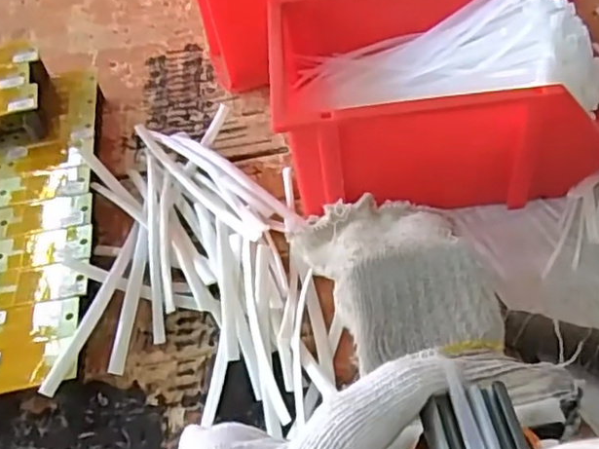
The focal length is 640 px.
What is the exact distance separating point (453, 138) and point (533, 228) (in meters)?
0.101

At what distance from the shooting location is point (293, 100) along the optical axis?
0.522 metres

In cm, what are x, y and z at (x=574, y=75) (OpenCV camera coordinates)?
(19.7, -10.7, 44.7)

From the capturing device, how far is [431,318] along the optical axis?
1.014 feet

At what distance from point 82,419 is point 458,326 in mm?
259

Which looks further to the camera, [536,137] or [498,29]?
[498,29]

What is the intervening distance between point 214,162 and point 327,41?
137 mm

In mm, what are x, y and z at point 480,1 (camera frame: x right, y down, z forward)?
(142, -173, 493)

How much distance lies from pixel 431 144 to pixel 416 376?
259 mm

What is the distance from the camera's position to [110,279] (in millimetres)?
455

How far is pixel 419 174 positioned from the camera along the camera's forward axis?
0.459 metres

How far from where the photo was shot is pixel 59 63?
0.680 metres

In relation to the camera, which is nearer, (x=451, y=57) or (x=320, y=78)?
(x=451, y=57)

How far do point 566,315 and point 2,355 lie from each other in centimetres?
37.7

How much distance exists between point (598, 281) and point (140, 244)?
33.4 cm

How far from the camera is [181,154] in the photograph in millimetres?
555

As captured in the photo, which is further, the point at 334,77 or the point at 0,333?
the point at 334,77

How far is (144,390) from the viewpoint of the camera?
0.428 m

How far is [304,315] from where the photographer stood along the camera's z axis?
17.15 inches

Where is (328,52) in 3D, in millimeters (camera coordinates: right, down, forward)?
(26, -143, 536)

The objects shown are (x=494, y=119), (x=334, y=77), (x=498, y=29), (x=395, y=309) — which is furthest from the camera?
(x=334, y=77)

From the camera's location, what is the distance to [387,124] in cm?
42.4

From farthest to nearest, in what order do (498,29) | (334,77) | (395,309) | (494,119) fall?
1. (334,77)
2. (498,29)
3. (494,119)
4. (395,309)
